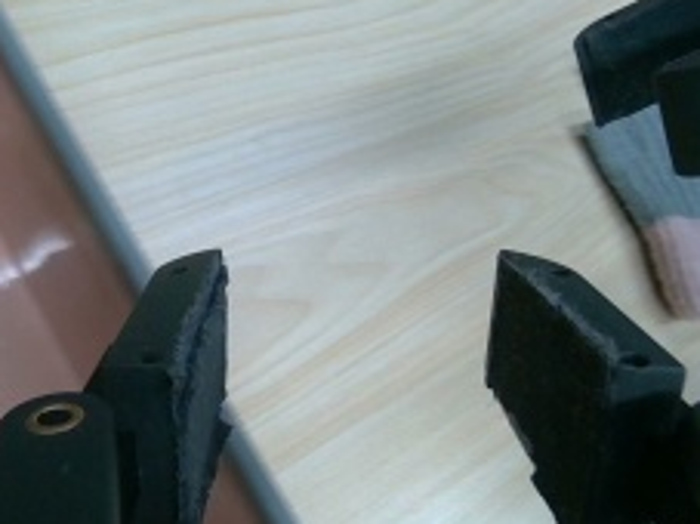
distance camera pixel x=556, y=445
Roughly 82 mm.
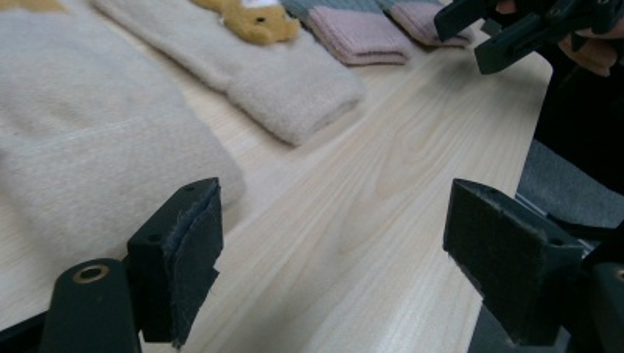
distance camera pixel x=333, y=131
Roughly 203 mm.
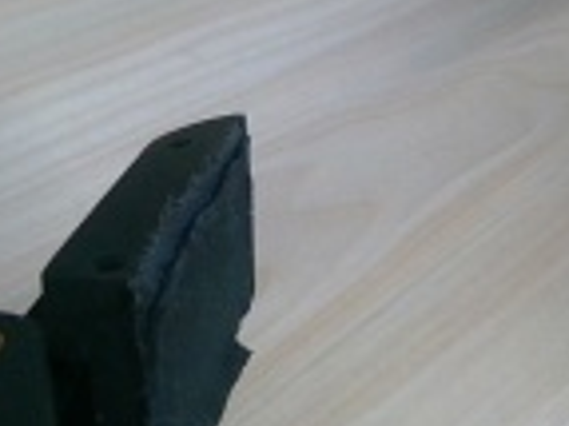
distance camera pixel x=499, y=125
Roughly 299 mm.
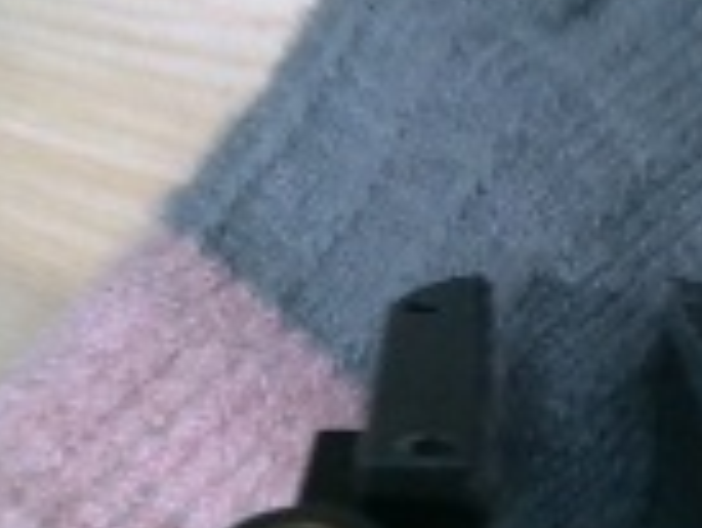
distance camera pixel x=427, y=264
Roughly 118 mm.
